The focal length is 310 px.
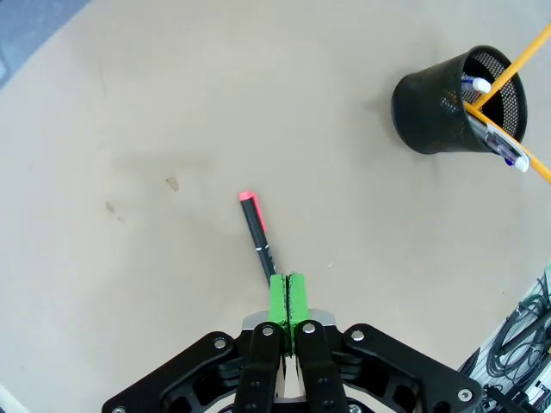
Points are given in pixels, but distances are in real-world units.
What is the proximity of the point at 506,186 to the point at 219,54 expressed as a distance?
0.343 metres

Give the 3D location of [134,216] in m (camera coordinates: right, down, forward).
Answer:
(-0.116, 0.005, 0.241)

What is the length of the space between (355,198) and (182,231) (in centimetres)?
15.2

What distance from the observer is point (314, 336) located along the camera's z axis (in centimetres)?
9.8

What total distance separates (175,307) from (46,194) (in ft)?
0.513

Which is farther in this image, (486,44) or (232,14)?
(486,44)

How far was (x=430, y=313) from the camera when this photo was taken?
1.009ft

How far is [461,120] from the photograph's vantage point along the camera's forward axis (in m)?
0.176

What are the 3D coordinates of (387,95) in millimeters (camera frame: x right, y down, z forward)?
(103, -105, 258)

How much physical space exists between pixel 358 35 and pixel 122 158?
0.232 m

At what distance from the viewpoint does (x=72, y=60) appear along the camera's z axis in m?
0.208

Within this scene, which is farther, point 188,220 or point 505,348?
point 505,348

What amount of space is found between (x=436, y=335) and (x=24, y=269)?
1.488ft

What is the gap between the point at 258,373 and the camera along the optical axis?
3.26 inches

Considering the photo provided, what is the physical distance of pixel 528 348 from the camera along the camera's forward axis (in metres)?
0.573

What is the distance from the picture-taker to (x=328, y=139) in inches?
10.09

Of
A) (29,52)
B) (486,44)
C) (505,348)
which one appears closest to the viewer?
(29,52)

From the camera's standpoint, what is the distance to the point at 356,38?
0.804 feet

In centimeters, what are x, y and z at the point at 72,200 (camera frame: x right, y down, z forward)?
(-17.4, -0.9, 22.9)

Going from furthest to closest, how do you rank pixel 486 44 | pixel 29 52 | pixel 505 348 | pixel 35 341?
pixel 505 348, pixel 486 44, pixel 35 341, pixel 29 52

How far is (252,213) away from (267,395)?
0.181 meters

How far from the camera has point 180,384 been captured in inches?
3.29

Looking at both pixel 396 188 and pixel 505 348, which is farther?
pixel 505 348
